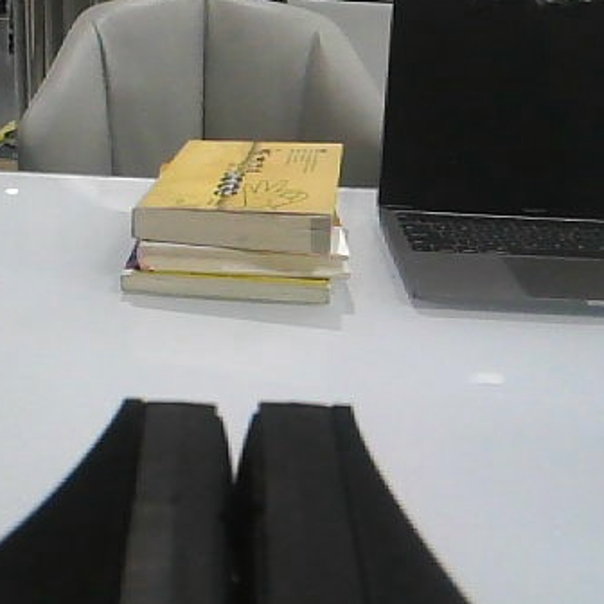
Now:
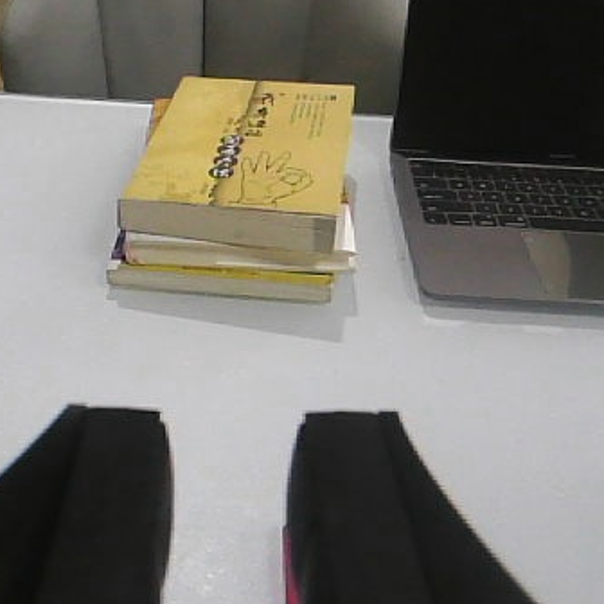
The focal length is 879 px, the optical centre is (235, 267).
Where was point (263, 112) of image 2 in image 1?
[261, 159]
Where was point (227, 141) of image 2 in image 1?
[229, 175]
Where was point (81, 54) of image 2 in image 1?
[92, 156]
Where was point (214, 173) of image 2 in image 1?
[219, 193]
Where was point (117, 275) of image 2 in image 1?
[131, 282]
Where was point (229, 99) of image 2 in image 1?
[230, 152]
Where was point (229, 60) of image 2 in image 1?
hidden
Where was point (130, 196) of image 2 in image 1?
[143, 206]
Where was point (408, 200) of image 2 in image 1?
[396, 237]
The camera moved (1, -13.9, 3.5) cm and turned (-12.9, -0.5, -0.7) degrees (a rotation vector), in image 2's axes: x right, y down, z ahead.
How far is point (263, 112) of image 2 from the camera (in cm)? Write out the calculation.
Match in image 1: (261, 159)
Lens distortion: small
With the camera's turn undone = (261, 159) rotated by (12.9, 0.5, 0.7) degrees = (273, -51)
Parallax in y = -51 − 112 = -163 px
Pixels from centre = -51 − 267 = -318 px
Depth = (focal length × move down − pixels from centre × move ahead) / parallax = (879 × (-13.9) − (-318) × 3.5) / (-163) = (-12218.1 − (-1113)) / (-163) = -11105.1 / (-163) = 68.1 cm
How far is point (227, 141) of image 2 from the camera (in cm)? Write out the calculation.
Match in image 1: (229, 175)
Lens distortion: small
With the camera's turn undone = (229, 175) rotated by (12.9, 0.5, 0.7) degrees = (239, -34)
Parallax in y = -34 − 141 = -175 px
Pixels from centre = -34 − 267 = -301 px
Depth = (focal length × move down − pixels from centre × move ahead) / parallax = (879 × (-13.9) − (-301) × 3.5) / (-175) = (-12218.1 − (-1053.5)) / (-175) = -11164.6 / (-175) = 63.8 cm
